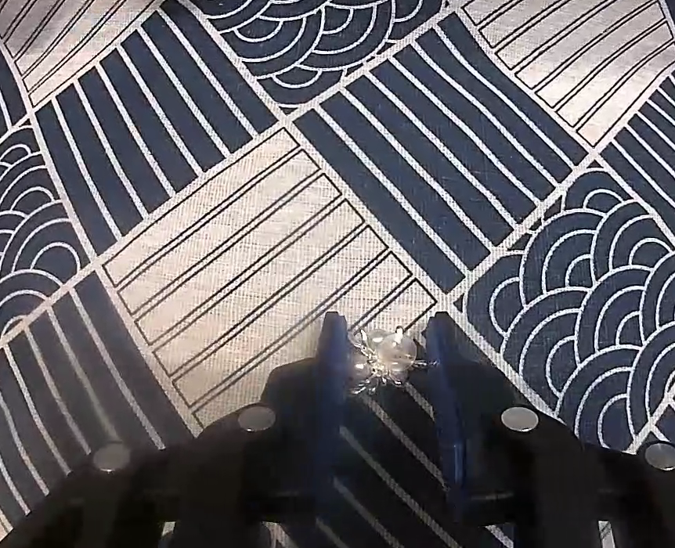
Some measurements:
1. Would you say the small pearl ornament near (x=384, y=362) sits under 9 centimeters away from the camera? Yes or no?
no
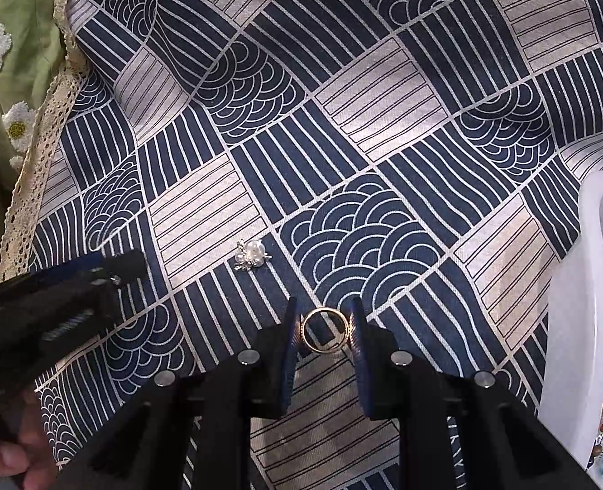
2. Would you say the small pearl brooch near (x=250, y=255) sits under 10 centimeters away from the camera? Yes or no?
no
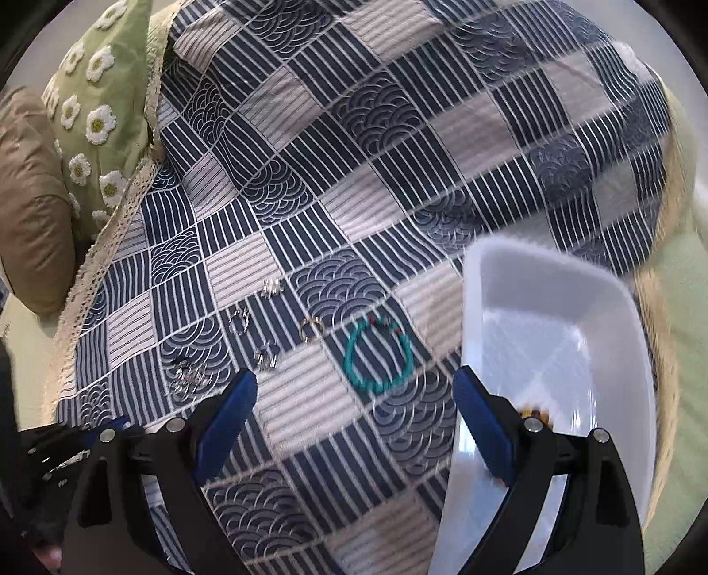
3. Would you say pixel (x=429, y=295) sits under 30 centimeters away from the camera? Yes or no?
yes
